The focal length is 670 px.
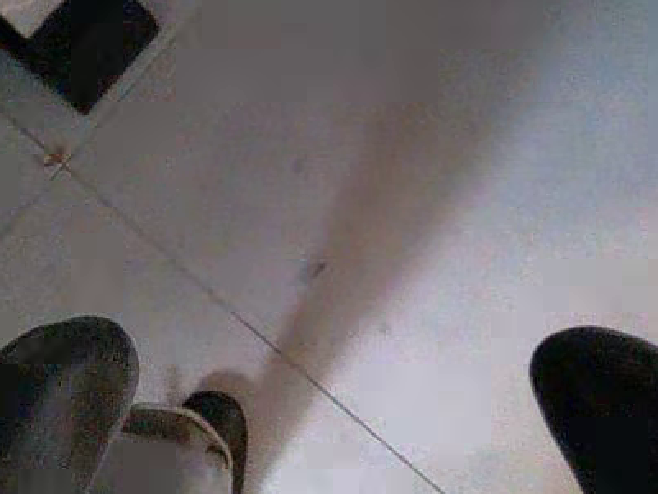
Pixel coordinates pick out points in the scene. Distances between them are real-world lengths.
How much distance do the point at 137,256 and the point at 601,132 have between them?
0.440m

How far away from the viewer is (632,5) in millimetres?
637

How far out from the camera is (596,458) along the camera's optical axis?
88 mm

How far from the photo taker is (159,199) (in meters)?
0.596

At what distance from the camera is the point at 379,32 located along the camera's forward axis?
61.8cm

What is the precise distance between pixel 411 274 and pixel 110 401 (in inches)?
20.95

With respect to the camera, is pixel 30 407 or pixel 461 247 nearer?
pixel 30 407

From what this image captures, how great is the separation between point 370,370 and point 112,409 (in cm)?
53.1

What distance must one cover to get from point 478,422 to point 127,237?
1.197ft

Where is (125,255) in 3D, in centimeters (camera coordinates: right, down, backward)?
(-18.5, 0.8, -59.2)

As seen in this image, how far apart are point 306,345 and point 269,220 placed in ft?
0.390

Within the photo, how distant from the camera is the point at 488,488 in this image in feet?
2.020

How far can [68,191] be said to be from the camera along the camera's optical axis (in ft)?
1.933

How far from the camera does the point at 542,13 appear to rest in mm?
631

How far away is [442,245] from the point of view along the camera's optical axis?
24.24 inches

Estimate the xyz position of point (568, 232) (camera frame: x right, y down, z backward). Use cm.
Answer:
(22.0, -1.3, -62.7)

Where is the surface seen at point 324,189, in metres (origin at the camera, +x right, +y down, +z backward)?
(-0.005, -0.051, -0.609)

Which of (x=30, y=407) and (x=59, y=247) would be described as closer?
(x=30, y=407)

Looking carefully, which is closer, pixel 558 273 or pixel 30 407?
pixel 30 407

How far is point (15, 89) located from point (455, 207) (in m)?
0.413

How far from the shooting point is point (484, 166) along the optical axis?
62.0 centimetres
